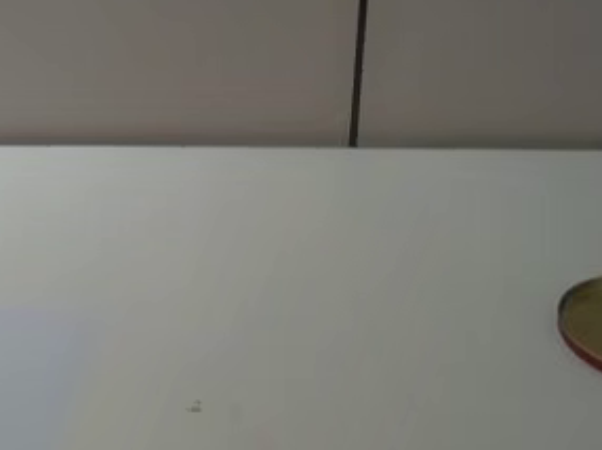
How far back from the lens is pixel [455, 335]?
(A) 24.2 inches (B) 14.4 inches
B

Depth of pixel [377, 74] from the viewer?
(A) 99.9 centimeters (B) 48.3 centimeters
B

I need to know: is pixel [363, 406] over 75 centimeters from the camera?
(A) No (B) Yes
A

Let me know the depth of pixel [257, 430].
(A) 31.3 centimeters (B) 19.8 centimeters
A

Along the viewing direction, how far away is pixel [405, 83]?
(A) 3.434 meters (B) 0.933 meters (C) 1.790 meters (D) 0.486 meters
D

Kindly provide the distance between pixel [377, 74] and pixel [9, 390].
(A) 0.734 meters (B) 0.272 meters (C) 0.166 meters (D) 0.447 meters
B

